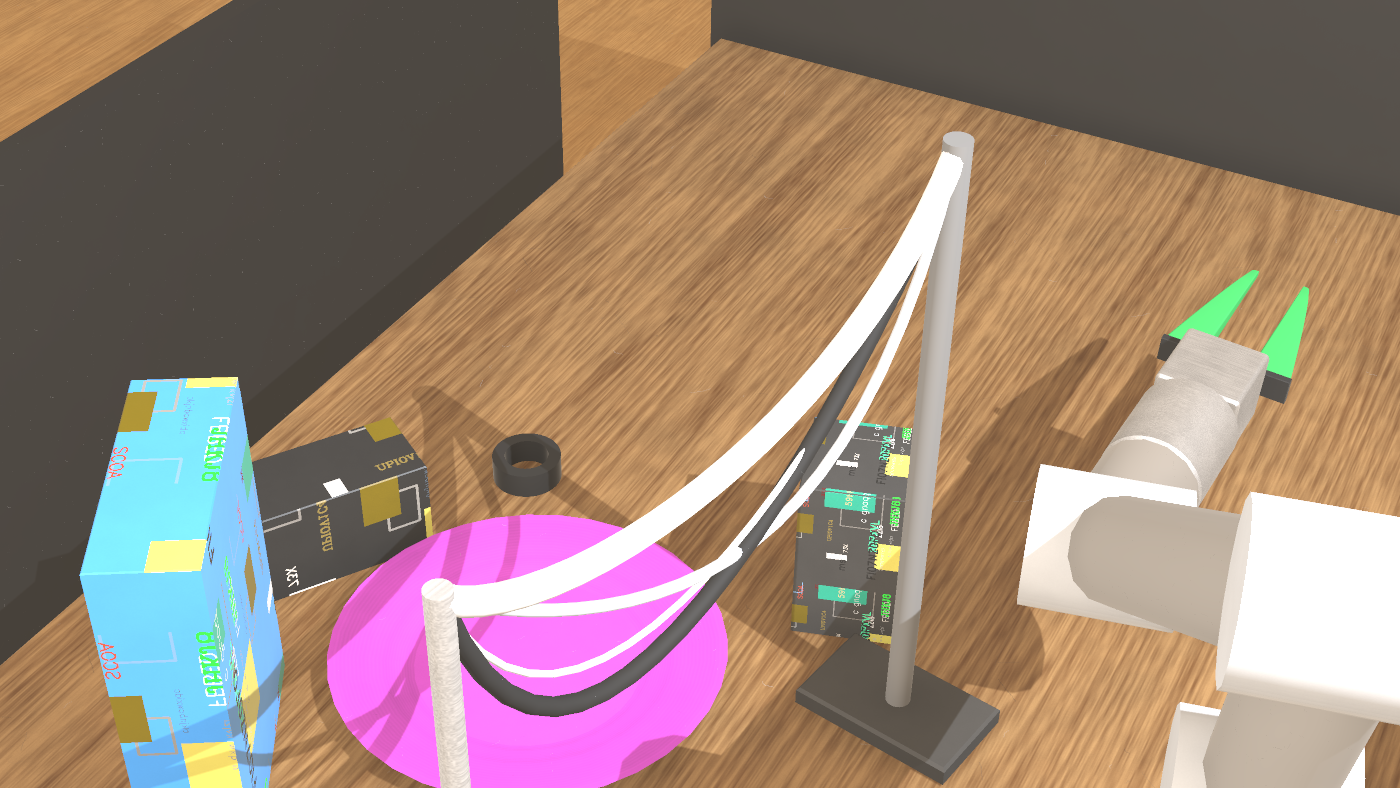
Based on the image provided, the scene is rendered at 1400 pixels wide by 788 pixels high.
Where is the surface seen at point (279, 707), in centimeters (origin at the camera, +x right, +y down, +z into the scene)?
(-27.0, 20.1, 125.4)

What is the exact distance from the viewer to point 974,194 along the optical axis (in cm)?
176.1

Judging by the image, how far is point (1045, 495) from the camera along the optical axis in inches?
44.62

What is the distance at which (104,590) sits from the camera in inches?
39.81

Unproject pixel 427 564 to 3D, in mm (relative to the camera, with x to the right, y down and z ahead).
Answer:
(-187, 117, 1343)

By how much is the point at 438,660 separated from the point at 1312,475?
2.855 ft

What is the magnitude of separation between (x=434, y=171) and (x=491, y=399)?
527 millimetres

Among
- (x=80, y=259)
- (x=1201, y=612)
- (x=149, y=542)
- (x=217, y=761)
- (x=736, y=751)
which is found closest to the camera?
(x=1201, y=612)

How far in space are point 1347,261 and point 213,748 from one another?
3.499 feet

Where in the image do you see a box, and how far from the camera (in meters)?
(185, 591), 1.015 meters

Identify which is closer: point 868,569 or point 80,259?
point 868,569

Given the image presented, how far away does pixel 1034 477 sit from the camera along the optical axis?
4.749ft

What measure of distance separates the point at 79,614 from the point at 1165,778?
0.73 m

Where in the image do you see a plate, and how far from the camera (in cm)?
[498,734], 123.3 cm

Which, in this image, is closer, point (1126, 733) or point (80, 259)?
point (1126, 733)

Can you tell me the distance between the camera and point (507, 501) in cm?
141.7

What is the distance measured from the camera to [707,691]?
124.9cm

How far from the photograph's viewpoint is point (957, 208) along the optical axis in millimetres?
1015

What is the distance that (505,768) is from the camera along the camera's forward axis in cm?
120.1
